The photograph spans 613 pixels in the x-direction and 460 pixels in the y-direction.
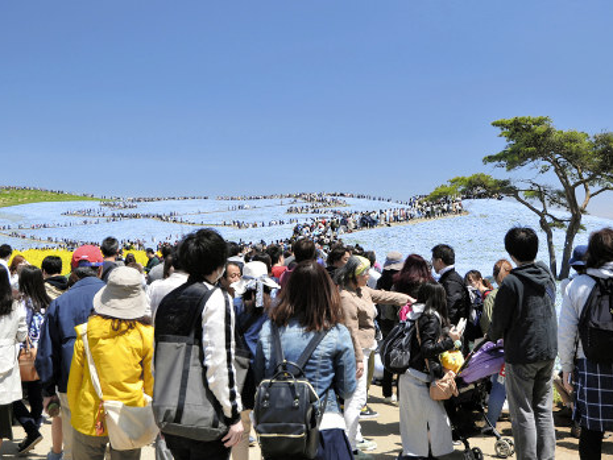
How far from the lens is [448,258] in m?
5.43

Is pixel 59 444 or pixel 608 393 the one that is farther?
pixel 59 444

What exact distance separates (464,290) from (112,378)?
3444 millimetres

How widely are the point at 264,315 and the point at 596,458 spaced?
7.46 ft

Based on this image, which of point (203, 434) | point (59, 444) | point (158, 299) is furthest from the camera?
point (59, 444)

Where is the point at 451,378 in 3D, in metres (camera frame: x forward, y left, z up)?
(3.71, -0.99, -1.02)

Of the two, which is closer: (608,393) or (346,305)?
(608,393)

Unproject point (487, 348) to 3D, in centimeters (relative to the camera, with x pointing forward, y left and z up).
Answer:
(430, -144, -94)

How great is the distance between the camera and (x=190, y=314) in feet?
8.17

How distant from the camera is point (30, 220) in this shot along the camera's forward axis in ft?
196

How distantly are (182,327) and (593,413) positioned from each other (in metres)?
2.58

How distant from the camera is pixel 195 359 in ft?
8.11

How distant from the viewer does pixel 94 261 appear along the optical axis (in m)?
4.28

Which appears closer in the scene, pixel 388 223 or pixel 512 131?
pixel 512 131

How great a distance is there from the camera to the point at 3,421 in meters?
4.60

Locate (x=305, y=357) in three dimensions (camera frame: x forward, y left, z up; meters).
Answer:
(2.59, 0.01, -0.61)

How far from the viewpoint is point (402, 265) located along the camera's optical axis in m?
6.14

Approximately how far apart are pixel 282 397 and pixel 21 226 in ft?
200

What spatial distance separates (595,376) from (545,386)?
0.38 m

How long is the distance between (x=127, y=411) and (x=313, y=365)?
43.5 inches

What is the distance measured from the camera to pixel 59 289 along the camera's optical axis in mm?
5126

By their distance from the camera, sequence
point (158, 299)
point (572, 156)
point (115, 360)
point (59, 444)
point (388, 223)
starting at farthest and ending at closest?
point (388, 223), point (572, 156), point (59, 444), point (158, 299), point (115, 360)

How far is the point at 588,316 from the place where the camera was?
334 centimetres
